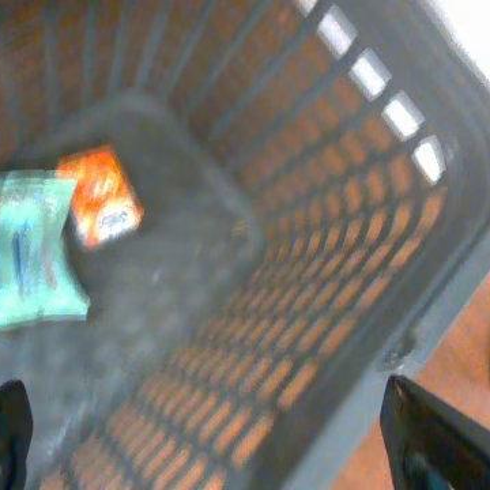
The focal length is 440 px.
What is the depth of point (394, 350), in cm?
19.4
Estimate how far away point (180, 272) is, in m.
0.441
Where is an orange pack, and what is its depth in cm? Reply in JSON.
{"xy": [106, 208], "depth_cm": 41.2}
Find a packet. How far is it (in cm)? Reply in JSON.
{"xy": [34, 287], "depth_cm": 38.4}
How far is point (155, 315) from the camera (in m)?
0.423
